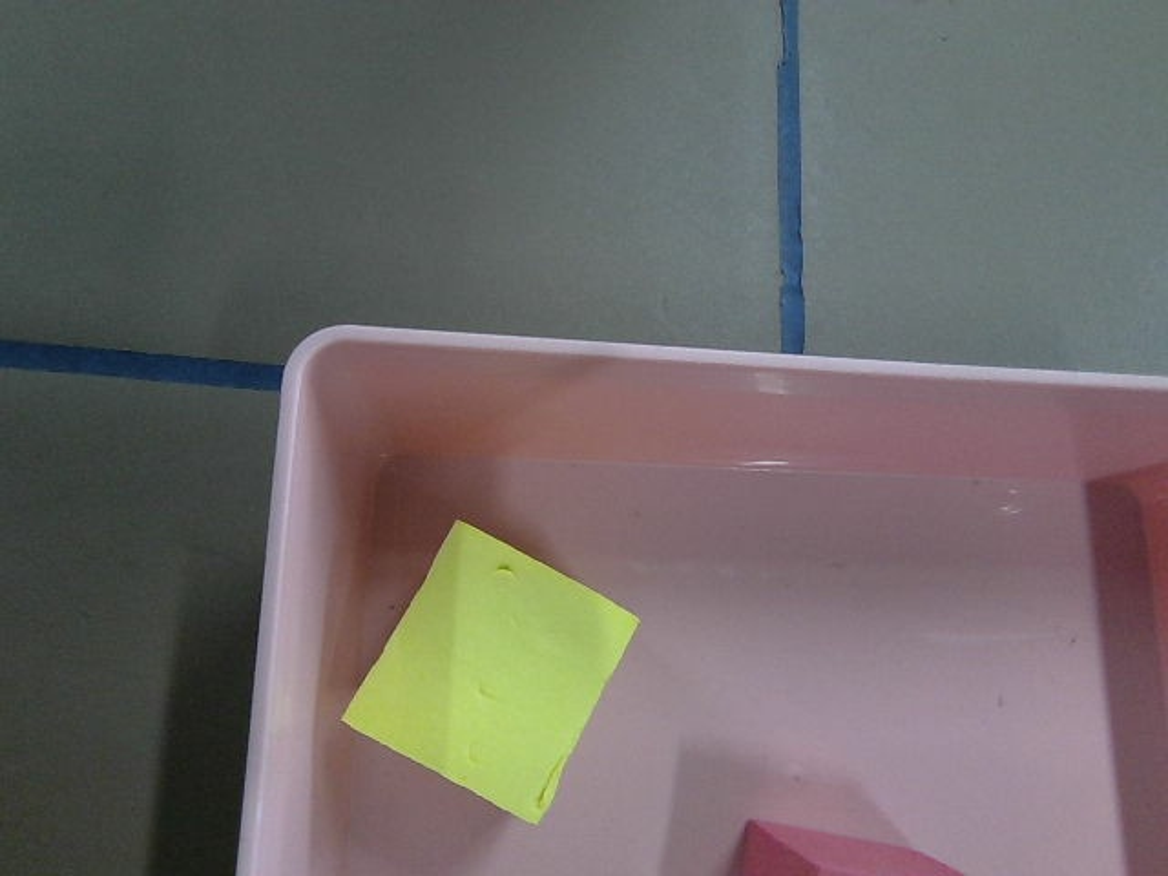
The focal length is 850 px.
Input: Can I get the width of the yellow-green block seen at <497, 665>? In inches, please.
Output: 2.3 inches
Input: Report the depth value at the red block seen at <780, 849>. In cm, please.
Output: 27.0 centimetres
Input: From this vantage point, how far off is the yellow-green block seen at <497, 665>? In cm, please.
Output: 23.7 centimetres
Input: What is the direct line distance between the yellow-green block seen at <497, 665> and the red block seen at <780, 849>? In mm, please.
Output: 115 millimetres
